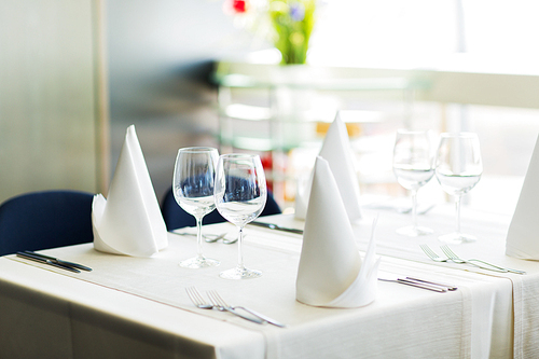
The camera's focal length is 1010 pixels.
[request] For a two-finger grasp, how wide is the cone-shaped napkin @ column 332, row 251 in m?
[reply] about 0.12 meters
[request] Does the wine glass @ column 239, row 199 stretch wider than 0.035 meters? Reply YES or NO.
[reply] YES
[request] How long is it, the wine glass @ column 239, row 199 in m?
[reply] about 0.20 meters
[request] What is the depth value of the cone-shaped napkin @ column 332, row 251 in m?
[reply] about 1.58 meters
